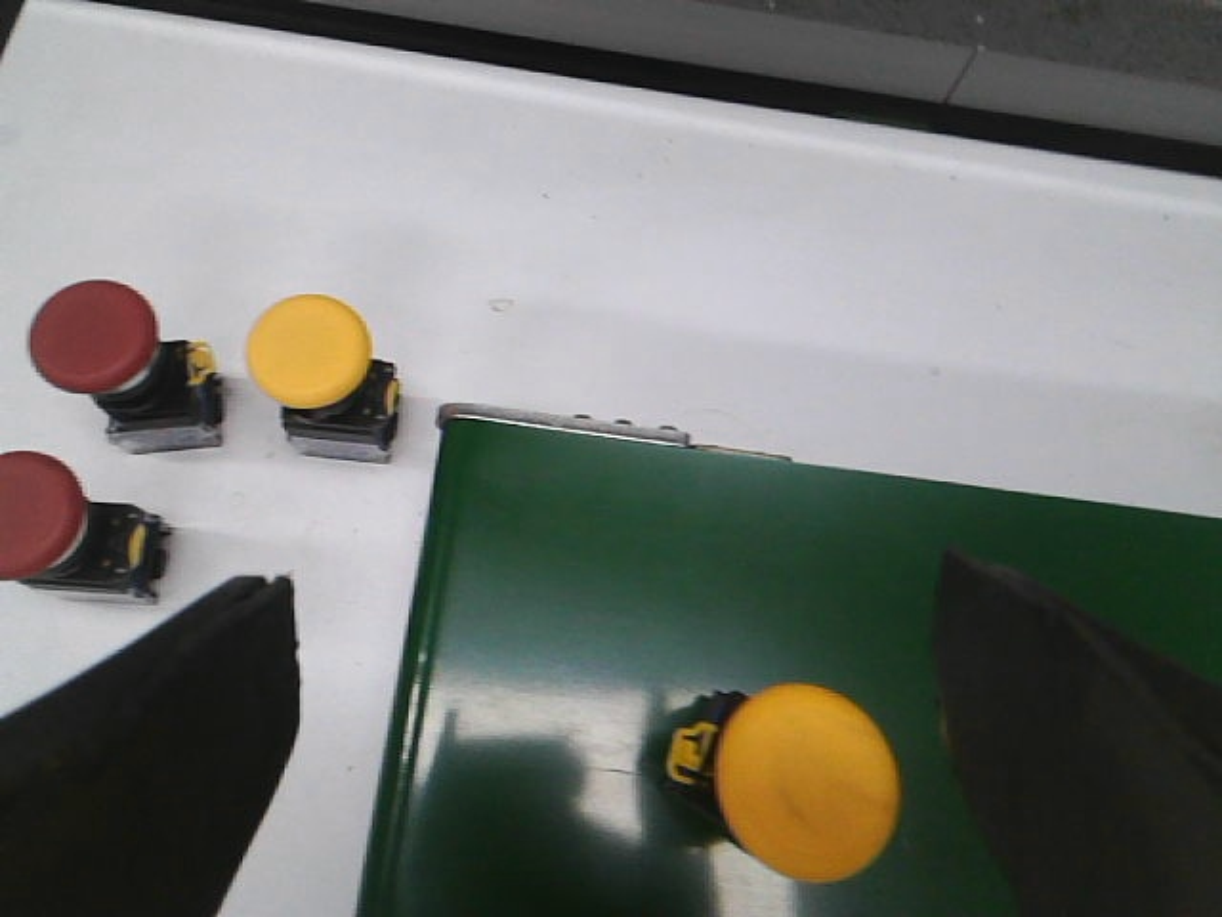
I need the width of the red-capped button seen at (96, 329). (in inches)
1.5 in
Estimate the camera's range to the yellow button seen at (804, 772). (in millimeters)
187 mm
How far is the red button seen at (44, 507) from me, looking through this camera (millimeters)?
275 mm
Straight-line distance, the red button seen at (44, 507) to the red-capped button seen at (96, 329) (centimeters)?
5.5 cm
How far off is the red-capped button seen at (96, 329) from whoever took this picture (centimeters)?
29.0 cm
